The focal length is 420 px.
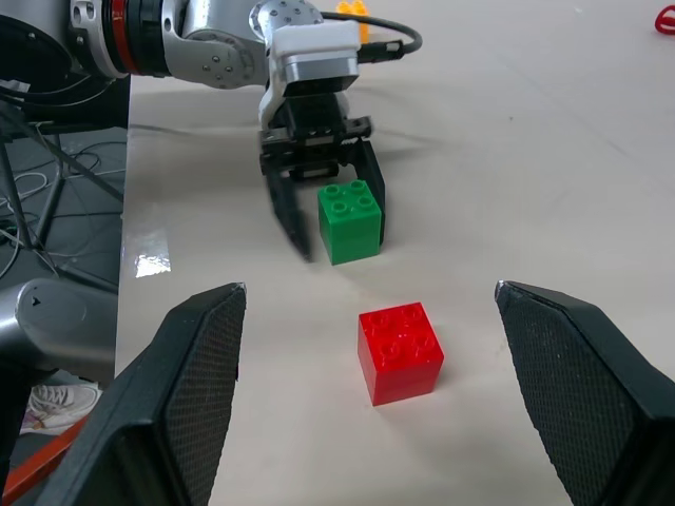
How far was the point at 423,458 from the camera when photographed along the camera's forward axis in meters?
0.177

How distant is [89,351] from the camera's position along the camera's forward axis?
15.58 inches

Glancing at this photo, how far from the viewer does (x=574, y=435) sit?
0.234 feet

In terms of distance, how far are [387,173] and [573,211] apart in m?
0.129

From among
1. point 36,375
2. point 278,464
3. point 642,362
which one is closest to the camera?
point 642,362

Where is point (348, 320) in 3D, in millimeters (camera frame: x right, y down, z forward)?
(8, 37, 226)

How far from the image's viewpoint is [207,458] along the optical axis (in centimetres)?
7.2

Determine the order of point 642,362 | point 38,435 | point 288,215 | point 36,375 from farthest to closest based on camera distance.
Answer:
point 38,435, point 36,375, point 288,215, point 642,362

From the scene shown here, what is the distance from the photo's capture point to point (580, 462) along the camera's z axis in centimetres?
7.0

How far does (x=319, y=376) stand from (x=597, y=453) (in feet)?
0.492

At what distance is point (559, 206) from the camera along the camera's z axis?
0.283 metres

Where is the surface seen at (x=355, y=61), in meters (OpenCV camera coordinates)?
(0.012, -0.098, 0.215)

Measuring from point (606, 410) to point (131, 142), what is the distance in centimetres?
36.8

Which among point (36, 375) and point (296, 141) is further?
point (36, 375)

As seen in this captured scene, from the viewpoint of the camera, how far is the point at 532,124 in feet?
1.153

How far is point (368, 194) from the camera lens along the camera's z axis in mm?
234

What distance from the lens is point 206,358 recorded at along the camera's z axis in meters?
0.073

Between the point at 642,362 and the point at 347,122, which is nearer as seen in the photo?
the point at 642,362

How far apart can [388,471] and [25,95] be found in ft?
1.090

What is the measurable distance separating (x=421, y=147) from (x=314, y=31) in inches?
5.81

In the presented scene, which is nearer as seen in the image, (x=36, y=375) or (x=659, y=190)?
(x=659, y=190)

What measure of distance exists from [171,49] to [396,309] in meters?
0.227

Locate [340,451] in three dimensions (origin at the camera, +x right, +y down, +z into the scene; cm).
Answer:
(0.3, 8.7, 18.0)
